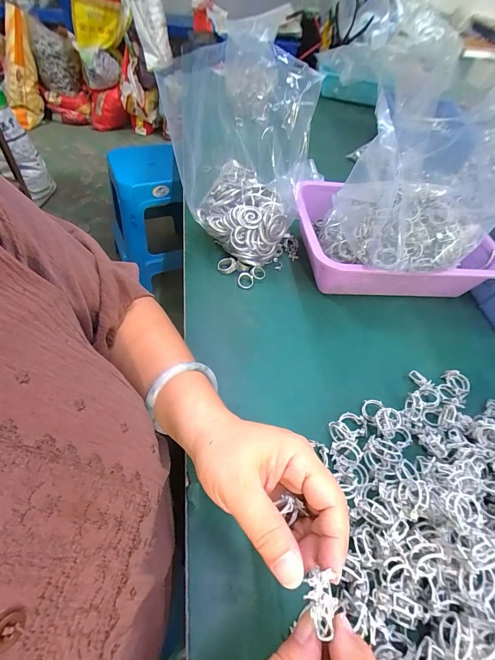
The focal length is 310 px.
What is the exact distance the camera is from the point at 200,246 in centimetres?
50.9

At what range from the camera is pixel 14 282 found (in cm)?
16.9

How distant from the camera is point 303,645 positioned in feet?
0.535

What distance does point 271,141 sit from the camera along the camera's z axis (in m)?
0.401

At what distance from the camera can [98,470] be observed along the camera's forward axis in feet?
0.579

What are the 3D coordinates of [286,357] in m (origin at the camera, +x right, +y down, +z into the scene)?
(0.050, 0.036, 0.396)

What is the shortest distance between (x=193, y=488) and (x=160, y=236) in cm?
159.4

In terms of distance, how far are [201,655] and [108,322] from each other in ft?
0.863

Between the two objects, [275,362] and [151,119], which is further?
[151,119]

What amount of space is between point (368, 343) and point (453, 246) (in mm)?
163

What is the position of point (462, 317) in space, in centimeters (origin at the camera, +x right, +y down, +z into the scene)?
(34.2, -1.9, 49.4)

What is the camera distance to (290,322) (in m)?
0.431

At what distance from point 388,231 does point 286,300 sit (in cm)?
15.9

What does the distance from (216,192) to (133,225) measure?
2.560ft

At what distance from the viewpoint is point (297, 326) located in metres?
0.428

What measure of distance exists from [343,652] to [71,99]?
2860 mm

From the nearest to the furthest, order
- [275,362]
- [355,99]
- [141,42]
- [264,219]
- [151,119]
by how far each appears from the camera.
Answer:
[275,362] → [264,219] → [355,99] → [141,42] → [151,119]

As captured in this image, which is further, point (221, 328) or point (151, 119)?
point (151, 119)

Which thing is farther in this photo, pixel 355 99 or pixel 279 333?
pixel 355 99

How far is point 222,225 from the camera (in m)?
0.474

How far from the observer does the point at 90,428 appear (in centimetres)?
18.1

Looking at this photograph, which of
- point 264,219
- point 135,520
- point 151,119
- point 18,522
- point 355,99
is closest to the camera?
point 18,522

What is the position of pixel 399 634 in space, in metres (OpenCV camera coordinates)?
(0.116, 0.231, 0.236)
